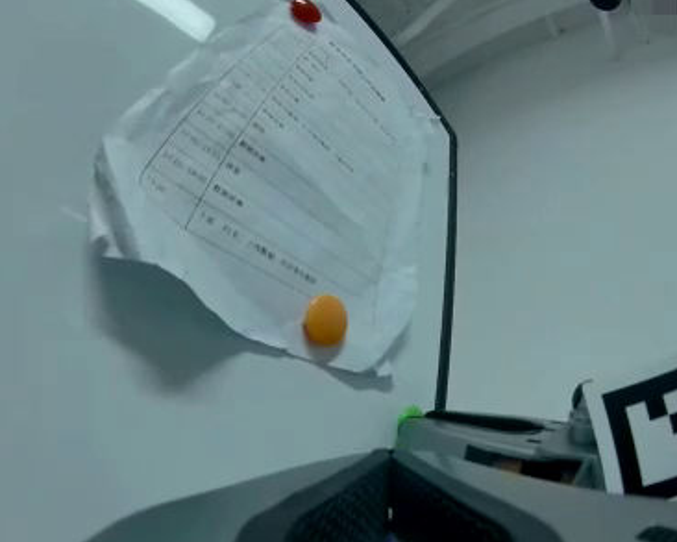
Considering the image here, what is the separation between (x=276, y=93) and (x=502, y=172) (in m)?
1.249

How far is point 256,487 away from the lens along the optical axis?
0.222 ft

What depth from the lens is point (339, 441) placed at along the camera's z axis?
149 mm

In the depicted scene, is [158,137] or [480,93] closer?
[158,137]

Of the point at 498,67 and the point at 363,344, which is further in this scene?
the point at 498,67

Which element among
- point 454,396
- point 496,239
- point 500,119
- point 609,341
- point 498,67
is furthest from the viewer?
point 498,67

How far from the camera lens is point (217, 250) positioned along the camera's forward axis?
0.126 meters

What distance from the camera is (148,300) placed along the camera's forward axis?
0.336 ft

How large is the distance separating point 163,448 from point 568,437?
0.607 feet

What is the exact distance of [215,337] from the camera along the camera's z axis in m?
0.118

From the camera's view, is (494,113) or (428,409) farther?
(494,113)

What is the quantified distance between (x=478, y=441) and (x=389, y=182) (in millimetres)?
209

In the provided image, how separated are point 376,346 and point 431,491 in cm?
11.4

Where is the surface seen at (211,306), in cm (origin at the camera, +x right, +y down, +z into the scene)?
(-5.3, 1.4, 11.4)

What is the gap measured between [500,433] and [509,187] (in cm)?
120.4

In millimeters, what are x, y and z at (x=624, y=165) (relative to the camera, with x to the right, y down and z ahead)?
(1026, -443, 703)

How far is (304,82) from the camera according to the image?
191 mm

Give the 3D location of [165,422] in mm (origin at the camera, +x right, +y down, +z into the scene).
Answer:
(-71, 57, 94)

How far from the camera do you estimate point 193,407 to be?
0.339ft

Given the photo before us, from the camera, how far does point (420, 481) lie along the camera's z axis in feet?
0.237

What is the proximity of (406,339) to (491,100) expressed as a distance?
172.1 cm

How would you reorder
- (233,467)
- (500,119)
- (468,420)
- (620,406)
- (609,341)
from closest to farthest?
(620,406)
(233,467)
(468,420)
(609,341)
(500,119)

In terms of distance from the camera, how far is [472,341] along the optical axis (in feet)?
2.941
